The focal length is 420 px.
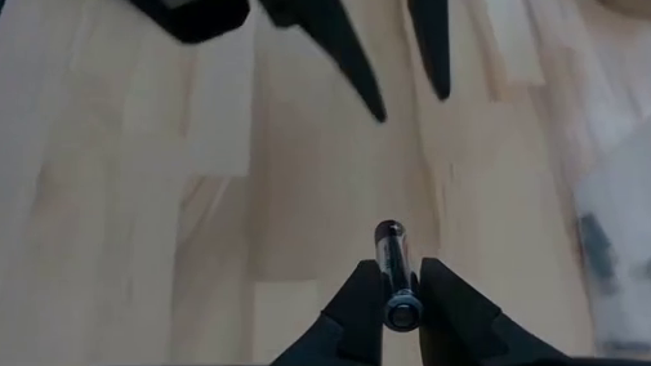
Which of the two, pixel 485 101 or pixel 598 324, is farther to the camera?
pixel 485 101

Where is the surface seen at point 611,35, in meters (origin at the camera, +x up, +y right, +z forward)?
(0.157, 0.304, 0.433)

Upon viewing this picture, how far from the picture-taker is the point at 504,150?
0.35m

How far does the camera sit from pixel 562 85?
39.0 cm

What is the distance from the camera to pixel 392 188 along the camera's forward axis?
31.7cm

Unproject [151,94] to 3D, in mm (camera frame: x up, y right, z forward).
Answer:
(66, -131, 329)

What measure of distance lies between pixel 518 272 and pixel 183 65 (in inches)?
11.98

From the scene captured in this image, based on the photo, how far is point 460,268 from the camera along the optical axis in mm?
294

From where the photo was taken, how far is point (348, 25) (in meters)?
0.15

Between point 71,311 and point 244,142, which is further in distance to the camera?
point 244,142

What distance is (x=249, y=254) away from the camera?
0.28 m

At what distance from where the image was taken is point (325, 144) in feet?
1.07

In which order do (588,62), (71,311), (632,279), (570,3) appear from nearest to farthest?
(71,311), (632,279), (588,62), (570,3)

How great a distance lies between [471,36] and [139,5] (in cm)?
31.8

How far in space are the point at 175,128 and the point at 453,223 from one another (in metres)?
0.22

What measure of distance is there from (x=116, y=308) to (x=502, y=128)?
32.2 centimetres

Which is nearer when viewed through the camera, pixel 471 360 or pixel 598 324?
pixel 471 360

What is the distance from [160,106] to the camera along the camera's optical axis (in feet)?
1.07

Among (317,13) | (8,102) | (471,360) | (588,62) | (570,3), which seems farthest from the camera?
(570,3)

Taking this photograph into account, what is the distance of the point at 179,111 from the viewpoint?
325mm

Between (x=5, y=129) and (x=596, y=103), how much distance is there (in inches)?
19.12

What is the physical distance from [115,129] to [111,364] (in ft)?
0.53

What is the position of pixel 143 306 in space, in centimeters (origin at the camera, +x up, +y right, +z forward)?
(-7.6, -11.1, 25.9)
